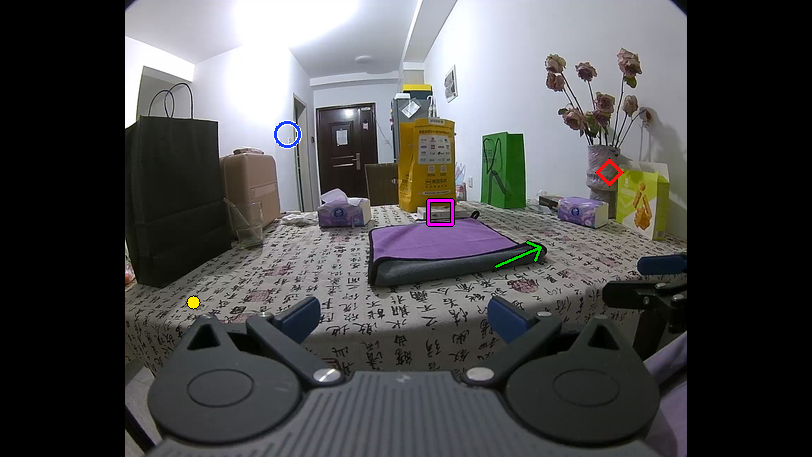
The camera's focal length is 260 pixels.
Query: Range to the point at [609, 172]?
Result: ~61.7 cm
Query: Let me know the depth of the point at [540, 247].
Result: ~40.1 cm
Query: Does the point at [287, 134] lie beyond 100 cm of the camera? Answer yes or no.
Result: yes
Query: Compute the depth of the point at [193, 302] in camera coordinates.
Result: ~29.1 cm
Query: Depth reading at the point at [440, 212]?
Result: ~73.1 cm
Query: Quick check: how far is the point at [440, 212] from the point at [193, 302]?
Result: ~63.1 cm
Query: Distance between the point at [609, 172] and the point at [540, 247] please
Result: ~51.1 cm
